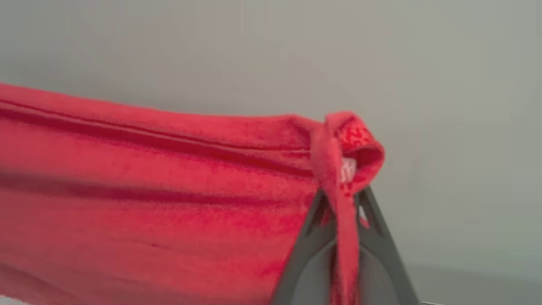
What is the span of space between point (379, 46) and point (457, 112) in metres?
0.091

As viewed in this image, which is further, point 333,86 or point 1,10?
point 1,10

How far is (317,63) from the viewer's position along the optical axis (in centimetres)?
26.4

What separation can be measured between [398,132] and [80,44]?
27.8 cm

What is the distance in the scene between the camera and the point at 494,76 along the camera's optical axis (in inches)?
9.15

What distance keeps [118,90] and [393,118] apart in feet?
0.818

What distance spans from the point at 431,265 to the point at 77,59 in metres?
0.450

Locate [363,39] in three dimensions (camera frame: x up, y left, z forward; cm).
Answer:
(8.2, -6.7, 24.1)

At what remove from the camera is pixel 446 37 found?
22.3cm

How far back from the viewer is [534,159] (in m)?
0.276

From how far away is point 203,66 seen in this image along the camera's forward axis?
0.292 meters

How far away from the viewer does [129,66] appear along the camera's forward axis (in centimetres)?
31.1

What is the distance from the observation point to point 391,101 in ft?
0.891

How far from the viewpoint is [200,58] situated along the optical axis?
11.33 inches

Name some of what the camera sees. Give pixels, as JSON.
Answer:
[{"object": "garment", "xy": [97, 201]}]

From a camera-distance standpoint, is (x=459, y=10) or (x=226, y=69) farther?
(x=226, y=69)

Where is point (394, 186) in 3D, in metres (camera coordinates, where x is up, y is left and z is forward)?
(-0.036, -0.129, 0.341)

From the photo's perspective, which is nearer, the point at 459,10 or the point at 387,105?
the point at 459,10
